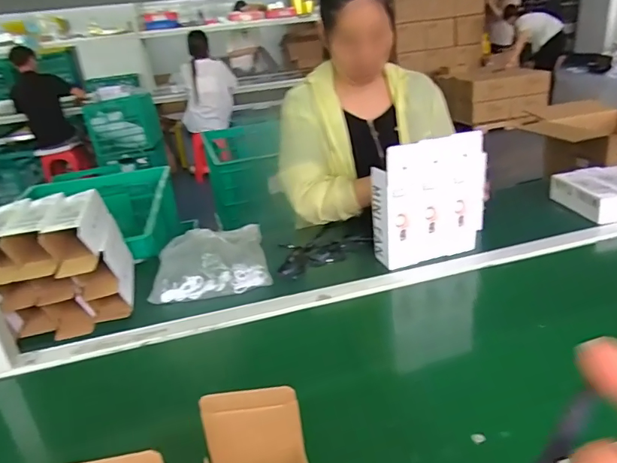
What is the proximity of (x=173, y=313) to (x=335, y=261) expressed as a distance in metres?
0.342

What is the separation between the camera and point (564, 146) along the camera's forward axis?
2001 mm

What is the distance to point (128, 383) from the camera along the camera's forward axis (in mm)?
785

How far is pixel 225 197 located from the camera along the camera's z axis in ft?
5.832

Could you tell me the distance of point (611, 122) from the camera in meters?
2.161

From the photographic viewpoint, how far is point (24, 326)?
864 mm

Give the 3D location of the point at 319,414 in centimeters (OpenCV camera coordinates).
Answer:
(2.1, 36.4, 91.8)

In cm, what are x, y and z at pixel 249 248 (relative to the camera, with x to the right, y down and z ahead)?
(-13.4, 3.8, 104.2)

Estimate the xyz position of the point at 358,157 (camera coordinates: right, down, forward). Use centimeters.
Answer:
(12.5, -18.6, 115.7)

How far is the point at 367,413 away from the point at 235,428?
0.734 m

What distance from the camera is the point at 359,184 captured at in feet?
3.623

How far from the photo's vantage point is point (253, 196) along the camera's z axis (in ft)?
5.897

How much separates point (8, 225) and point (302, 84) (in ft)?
2.347

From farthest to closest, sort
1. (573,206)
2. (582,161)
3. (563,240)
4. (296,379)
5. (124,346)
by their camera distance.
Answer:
(582,161) > (573,206) > (563,240) > (296,379) > (124,346)

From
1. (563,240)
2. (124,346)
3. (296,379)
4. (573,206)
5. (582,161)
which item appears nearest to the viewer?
(124,346)

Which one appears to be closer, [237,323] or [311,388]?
[237,323]

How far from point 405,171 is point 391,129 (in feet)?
1.263

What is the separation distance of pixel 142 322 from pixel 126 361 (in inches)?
3.99

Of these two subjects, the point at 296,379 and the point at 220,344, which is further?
the point at 296,379

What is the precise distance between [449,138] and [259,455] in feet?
2.343

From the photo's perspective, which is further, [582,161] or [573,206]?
[582,161]

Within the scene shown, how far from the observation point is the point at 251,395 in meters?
0.287

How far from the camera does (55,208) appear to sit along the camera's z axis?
0.897m
